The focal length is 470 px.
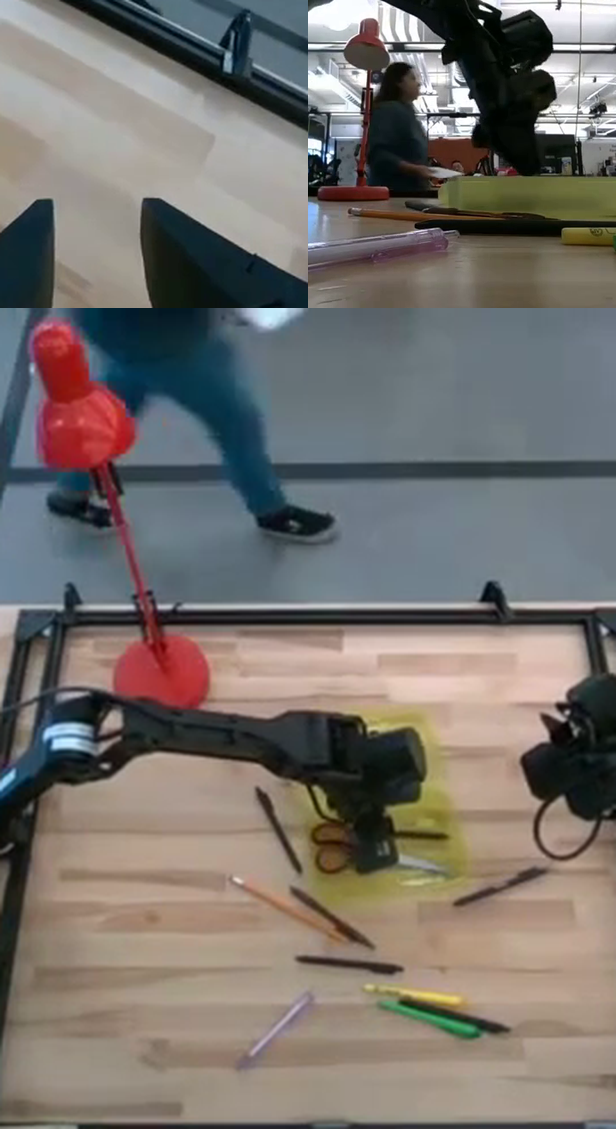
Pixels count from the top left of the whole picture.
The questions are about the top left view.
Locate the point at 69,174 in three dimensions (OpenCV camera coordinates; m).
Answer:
(-0.066, 0.016, 0.362)

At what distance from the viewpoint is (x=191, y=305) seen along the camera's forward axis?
0.261 feet

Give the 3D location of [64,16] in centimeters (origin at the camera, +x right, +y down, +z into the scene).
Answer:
(-8.6, -13.2, 44.2)

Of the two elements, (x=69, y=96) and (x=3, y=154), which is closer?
(x=3, y=154)

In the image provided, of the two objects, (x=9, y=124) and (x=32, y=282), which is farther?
(x=9, y=124)

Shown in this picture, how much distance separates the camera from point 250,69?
432 mm

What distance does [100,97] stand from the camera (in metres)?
0.406

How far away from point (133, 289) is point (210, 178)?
114mm

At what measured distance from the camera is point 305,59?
79.85 inches

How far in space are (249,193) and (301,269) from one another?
67mm

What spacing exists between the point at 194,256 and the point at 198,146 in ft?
1.082

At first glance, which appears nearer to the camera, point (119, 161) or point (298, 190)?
point (119, 161)

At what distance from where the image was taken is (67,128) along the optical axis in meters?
0.382

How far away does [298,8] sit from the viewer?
2179mm

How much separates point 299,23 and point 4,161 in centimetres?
199.3

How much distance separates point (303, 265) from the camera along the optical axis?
1.240ft

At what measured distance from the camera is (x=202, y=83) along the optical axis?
443 millimetres
